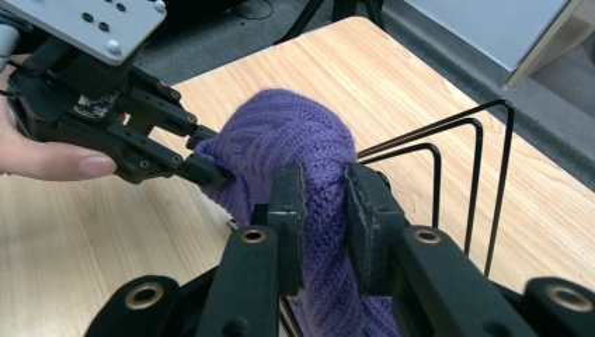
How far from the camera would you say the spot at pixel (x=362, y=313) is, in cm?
9.5cm
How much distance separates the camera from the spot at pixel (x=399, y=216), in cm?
7.4cm
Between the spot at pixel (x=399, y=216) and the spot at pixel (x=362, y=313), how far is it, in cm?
4.0cm
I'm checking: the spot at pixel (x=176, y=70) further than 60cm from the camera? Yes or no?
yes
